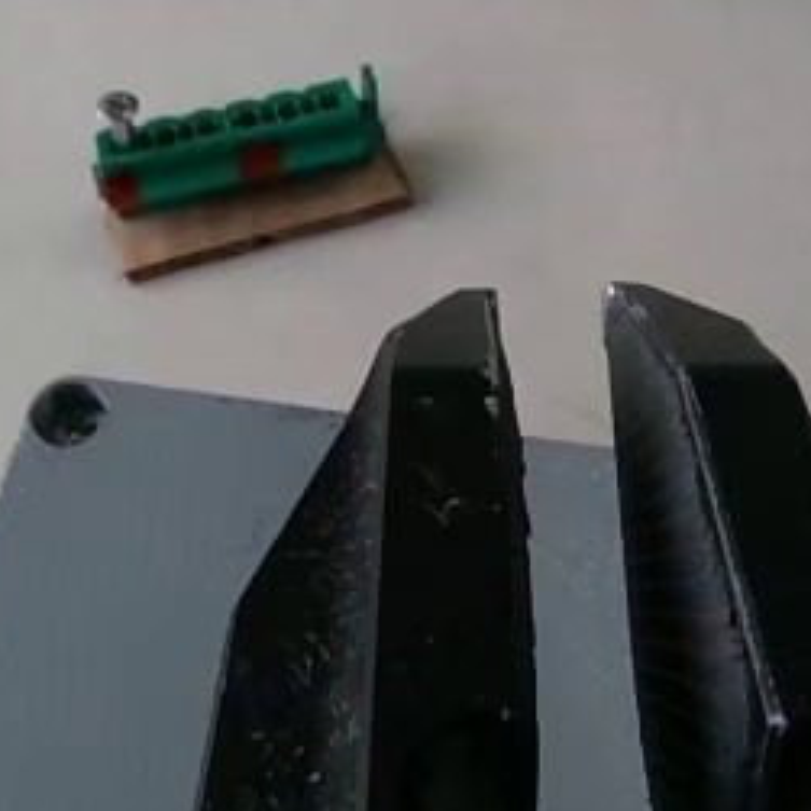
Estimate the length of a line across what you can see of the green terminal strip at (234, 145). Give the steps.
True size ≈ 4.7 cm
Edges: (95, 179), (374, 112)
Size in the image = √((374 - 95)² + (179 - 112)²) = 287 px
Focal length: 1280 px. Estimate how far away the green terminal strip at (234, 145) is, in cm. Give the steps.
Distance = focal length · true size / size in the image = 1280 · 4.7 / 287 = 21.0 cm
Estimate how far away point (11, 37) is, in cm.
24.7
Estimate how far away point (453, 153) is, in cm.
22.7
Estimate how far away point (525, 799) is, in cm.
6.2
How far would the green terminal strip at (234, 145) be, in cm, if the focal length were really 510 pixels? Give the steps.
Distance = focal length · true size / size in the image = 510 · 4.7 / 287 = 8.4 cm
